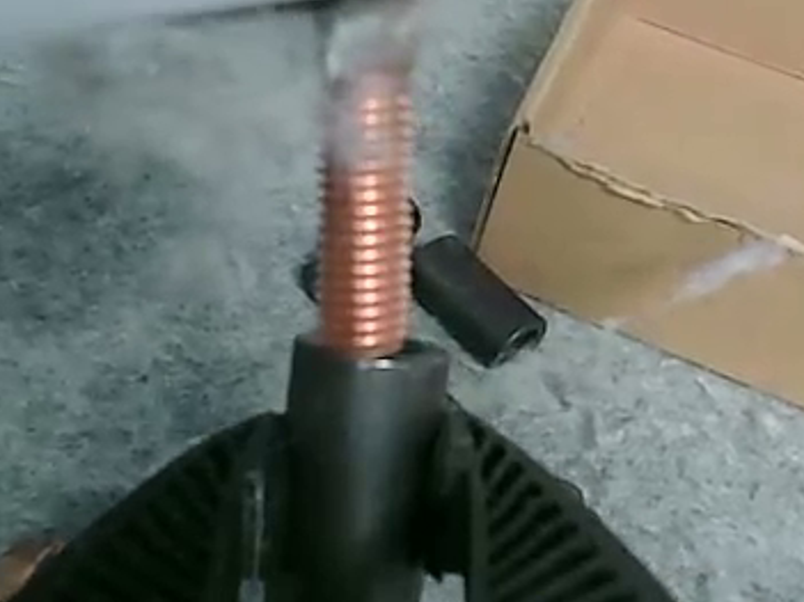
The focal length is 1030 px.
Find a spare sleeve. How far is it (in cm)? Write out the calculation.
Pixel: (473, 298)
Opposite edges: (441, 326), (495, 272)
Apparent size = sqrt((495 - 441)^2 + (326 - 272)^2) = 76 px
Real size: about 1.9 cm
Distance from the camera = focal length * real size / apparent size = 1030 * 1.9 / 76 = 25.8 cm
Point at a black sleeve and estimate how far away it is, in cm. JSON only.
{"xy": [344, 495], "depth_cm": 12.2}
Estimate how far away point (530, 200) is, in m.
0.249
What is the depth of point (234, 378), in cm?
23.7
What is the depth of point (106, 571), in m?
0.095
